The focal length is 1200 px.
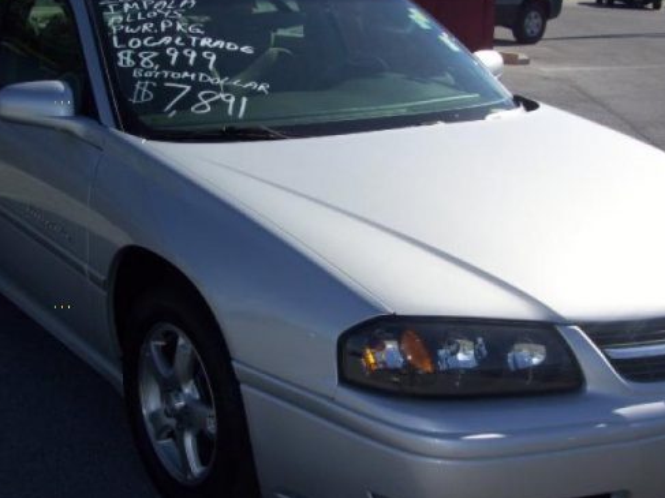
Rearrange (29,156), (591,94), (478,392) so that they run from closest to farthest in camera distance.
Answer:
(478,392) → (29,156) → (591,94)

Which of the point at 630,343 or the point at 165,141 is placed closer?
the point at 630,343

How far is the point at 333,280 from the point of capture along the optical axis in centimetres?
295

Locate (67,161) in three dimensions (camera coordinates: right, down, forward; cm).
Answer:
(-88, -29, 396)

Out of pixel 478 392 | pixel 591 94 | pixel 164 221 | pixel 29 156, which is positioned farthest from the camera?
pixel 591 94

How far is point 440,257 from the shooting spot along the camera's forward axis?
3066 mm

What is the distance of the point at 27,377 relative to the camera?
15.0ft

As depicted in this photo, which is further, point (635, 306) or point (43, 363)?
point (43, 363)

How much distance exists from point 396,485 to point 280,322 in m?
0.50

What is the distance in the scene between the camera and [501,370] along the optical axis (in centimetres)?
287

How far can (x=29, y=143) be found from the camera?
4219 mm

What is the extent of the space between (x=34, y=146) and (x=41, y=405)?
934mm

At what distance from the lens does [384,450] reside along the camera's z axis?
2.79m

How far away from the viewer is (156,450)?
361cm

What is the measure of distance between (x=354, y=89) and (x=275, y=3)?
1.56 feet

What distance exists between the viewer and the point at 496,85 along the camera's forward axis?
15.4ft

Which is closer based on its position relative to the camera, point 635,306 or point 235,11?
point 635,306

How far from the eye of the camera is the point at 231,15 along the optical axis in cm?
433

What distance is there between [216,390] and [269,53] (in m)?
1.52

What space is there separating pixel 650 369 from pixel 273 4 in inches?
85.7

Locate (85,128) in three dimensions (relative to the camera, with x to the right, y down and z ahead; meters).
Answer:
(-0.80, -0.39, 3.86)

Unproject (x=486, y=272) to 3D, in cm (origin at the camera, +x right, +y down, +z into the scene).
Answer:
(39, 6, 302)

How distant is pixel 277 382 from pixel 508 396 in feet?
1.88
